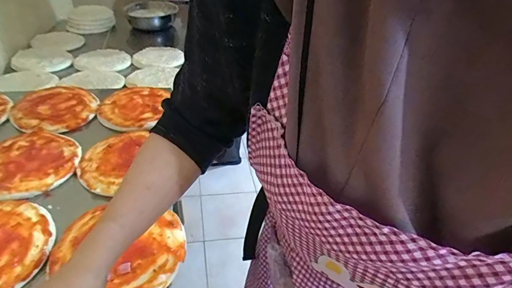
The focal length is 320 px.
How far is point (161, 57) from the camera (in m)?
1.24
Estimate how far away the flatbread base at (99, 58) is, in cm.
122.2
